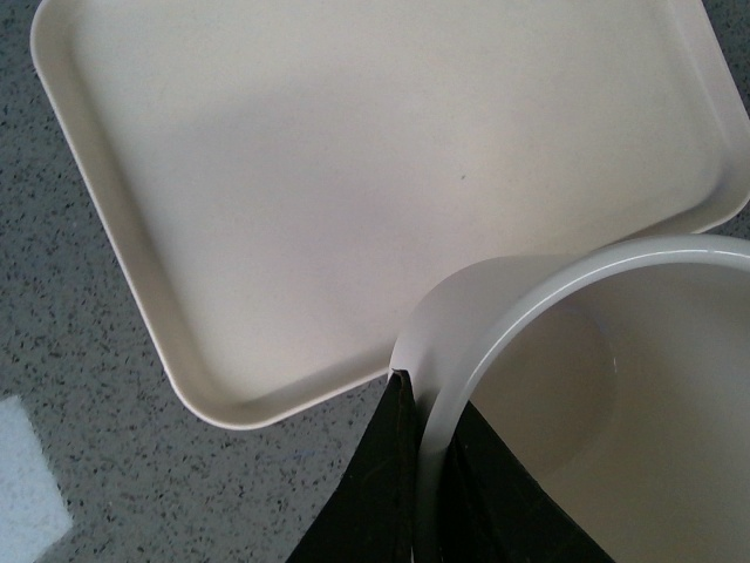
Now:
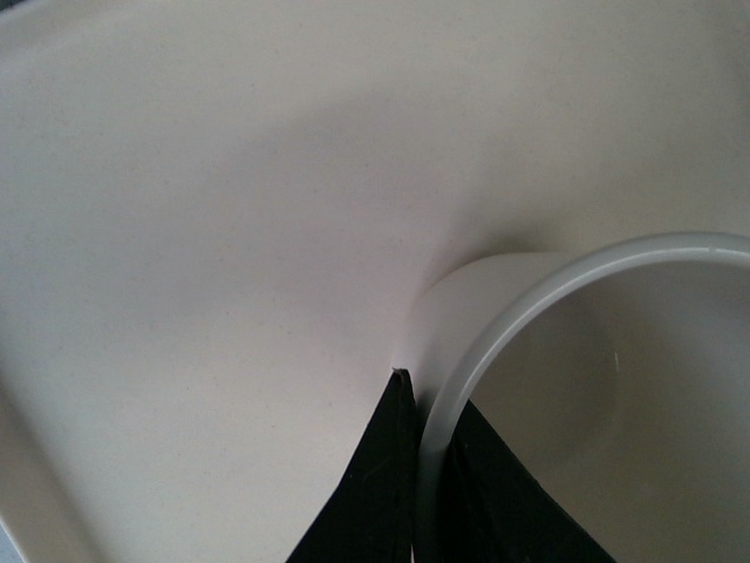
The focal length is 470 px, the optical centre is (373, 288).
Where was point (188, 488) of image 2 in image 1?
[257, 295]
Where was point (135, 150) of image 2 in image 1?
[241, 53]
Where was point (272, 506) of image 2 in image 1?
[317, 313]
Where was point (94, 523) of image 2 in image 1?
[186, 316]
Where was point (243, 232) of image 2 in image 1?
[311, 114]
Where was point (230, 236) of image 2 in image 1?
[302, 116]
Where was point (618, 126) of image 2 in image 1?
[576, 61]
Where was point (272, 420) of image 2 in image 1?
[322, 248]
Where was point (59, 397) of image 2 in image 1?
[170, 220]
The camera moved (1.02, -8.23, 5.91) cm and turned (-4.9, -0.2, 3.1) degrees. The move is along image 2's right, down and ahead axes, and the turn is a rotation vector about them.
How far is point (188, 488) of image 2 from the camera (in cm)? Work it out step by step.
Same point in image 1: (257, 295)
Lens distortion: small
Without the rotation = (257, 295) rotated by (4.9, 0.2, -3.1) degrees = (258, 261)
Shift in y = 261 − 488 = -227 px
Pixels from centre = 261 − 288 = -27 px
Depth = (focal length × move down − pixels from centre × move ahead) ÷ shift = (470 × (-8.23) − (-27) × 5.91) ÷ (-227) = (-3868.1 − (-159.57)) ÷ (-227) = -3708.53 ÷ (-227) = 16.3 cm
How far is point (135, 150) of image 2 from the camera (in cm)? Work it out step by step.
Same point in image 1: (241, 53)
Lens distortion: small
Without the rotation = (241, 53) rotated by (4.9, 0.2, -3.1) degrees = (222, 9)
Shift in y = 9 − 150 = -141 px
Pixels from centre = 9 − 288 = -279 px
Depth = (focal length × move down − pixels from centre × move ahead) ÷ shift = (470 × (-8.23) − (-279) × 5.91) ÷ (-141) = (-3868.1 − (-1648.89)) ÷ (-141) = -2219.21 ÷ (-141) = 15.7 cm
